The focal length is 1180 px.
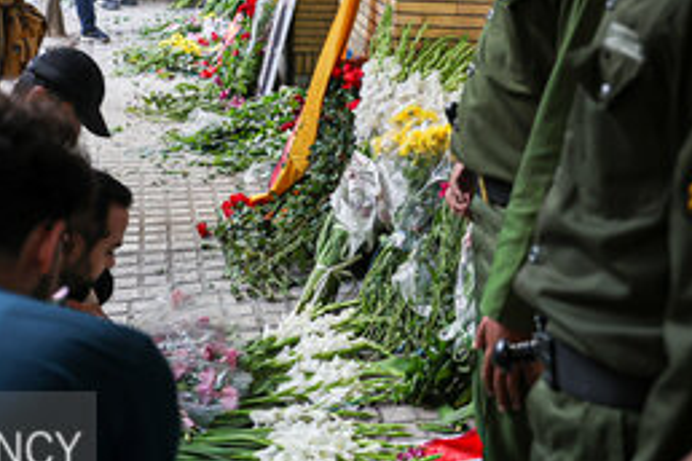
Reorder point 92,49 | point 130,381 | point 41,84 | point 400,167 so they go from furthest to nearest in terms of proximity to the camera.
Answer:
1. point 92,49
2. point 400,167
3. point 41,84
4. point 130,381

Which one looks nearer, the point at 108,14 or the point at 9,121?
the point at 9,121

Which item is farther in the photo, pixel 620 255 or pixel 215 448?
pixel 215 448

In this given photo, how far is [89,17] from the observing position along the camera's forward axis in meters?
10.8

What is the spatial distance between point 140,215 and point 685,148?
5064mm

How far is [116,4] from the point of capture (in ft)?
43.1

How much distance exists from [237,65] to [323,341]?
5117mm

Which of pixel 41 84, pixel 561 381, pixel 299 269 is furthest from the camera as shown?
pixel 299 269

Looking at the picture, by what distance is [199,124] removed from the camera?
7997 millimetres

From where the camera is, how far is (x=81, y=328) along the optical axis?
1.50m

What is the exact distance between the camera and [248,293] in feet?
17.3

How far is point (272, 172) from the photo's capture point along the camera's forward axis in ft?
22.3

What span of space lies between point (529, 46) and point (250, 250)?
3.07m

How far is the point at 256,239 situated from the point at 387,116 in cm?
105

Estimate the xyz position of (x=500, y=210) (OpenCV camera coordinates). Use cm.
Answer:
(37, -5, 282)

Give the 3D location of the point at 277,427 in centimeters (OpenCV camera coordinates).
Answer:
(-21, 61, 375)

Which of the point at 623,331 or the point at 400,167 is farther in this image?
the point at 400,167

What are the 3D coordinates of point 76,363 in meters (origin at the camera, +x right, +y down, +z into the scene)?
(-0.33, 0.16, 1.47)

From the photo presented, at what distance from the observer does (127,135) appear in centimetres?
804

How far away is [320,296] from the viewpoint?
16.0 ft

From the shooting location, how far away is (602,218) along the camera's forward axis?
5.71 feet

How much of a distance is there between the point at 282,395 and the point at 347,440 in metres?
0.40

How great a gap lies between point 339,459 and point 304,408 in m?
0.32
